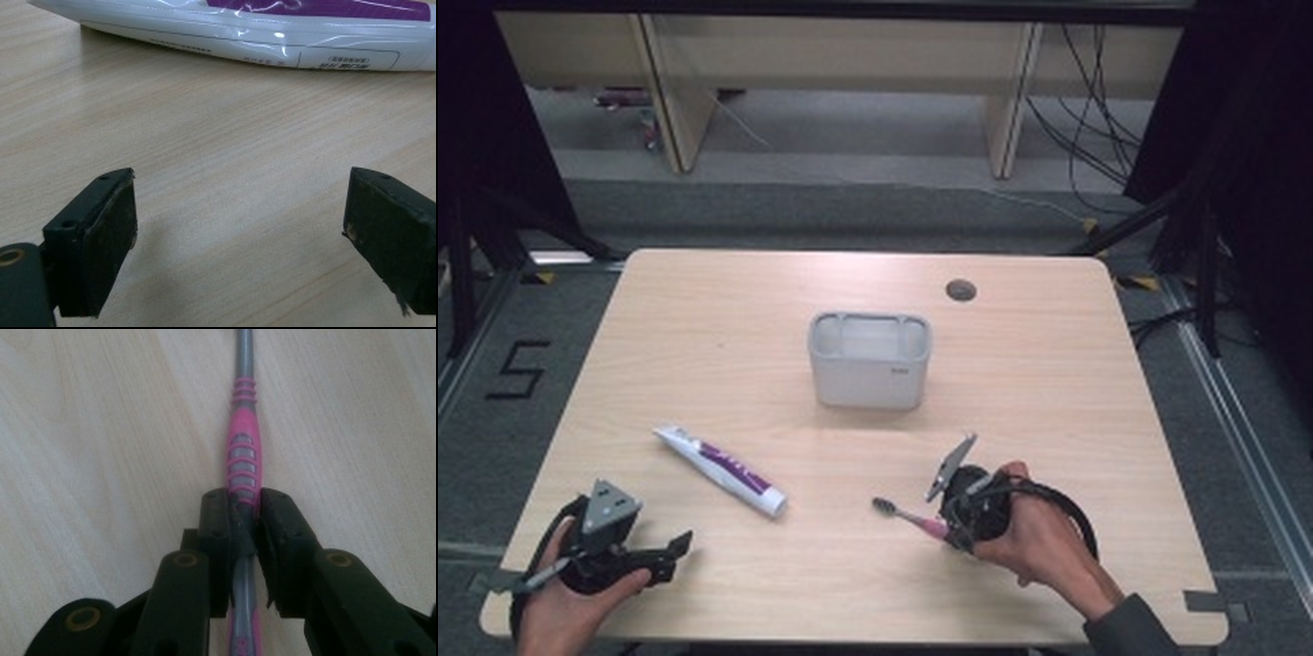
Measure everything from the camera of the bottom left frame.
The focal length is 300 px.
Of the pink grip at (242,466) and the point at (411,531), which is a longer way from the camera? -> The point at (411,531), it's more distant.
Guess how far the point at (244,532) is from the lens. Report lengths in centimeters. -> Somewhere near 9.0 centimetres.
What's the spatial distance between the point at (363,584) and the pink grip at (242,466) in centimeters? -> Roughly 4.6 centimetres.
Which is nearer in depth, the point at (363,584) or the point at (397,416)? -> Going with the point at (363,584).
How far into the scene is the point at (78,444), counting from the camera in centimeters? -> 11.4 centimetres from the camera.
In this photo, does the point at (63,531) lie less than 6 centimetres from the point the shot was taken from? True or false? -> False.
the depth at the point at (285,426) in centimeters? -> Roughly 11.5 centimetres from the viewpoint.
